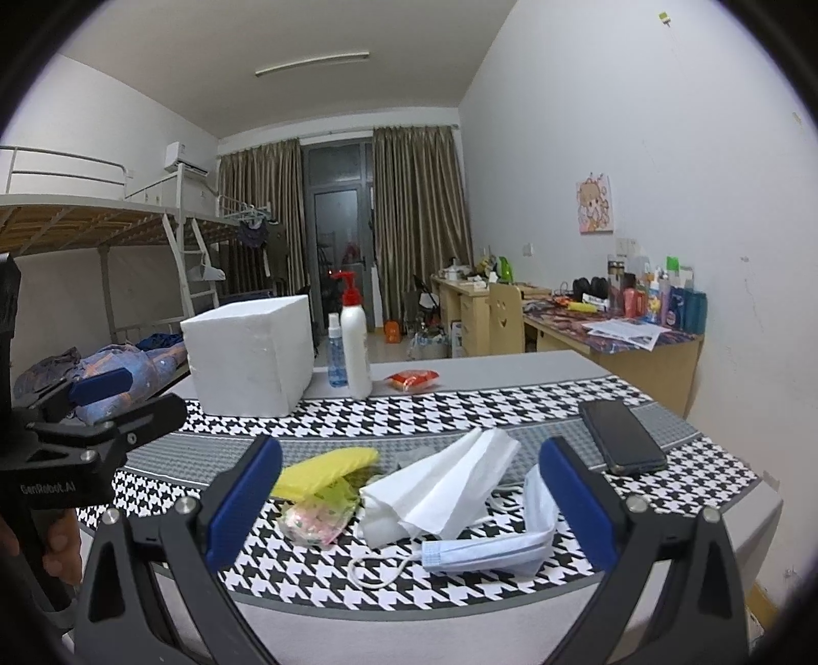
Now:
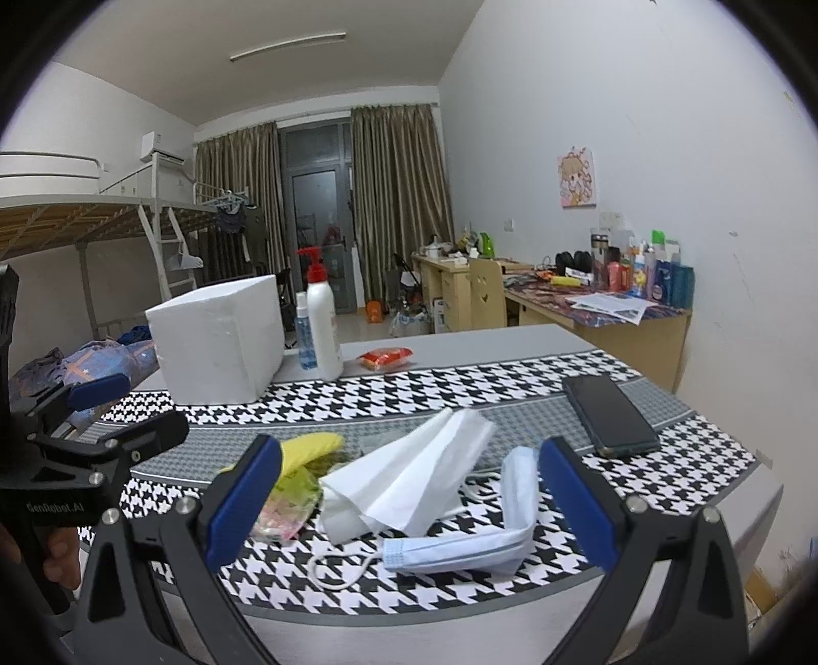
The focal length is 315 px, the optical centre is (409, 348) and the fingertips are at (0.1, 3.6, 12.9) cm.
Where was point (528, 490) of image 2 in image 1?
[549, 501]
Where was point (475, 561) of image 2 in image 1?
[503, 560]
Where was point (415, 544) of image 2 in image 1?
[451, 545]
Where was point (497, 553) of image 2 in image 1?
[523, 553]
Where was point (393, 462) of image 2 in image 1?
[430, 474]
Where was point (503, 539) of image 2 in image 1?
[528, 540]
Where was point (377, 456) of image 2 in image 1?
[414, 469]
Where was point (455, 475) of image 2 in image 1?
[485, 487]
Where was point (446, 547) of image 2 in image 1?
[477, 548]
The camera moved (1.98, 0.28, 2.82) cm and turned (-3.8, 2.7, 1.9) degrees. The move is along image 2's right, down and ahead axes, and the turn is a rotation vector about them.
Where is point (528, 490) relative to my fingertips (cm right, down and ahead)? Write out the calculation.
In image 1: (549, 501)
Lens distortion: too large to triangulate
Depth by eye ~ 17.8 cm
Right of the camera ~ 7.7 cm
Down from the camera ~ 9.2 cm
From the fingertips = (right, down, depth) - fingertips = (7.7, 9.2, 17.8) - (0.1, 3.6, 12.9) = (7.6, 5.6, 4.9) cm
Between the fingers? no
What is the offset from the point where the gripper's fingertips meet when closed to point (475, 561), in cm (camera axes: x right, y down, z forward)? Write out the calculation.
In image 1: (503, 560)
Lens distortion: too large to triangulate
Depth by eye ~ 14.6 cm
Right of the camera ~ 3.8 cm
Down from the camera ~ 12.1 cm
From the fingertips = (right, down, depth) - fingertips = (3.8, 12.1, 14.6) - (0.1, 3.6, 12.9) = (3.7, 8.5, 1.7) cm
Between the fingers? no
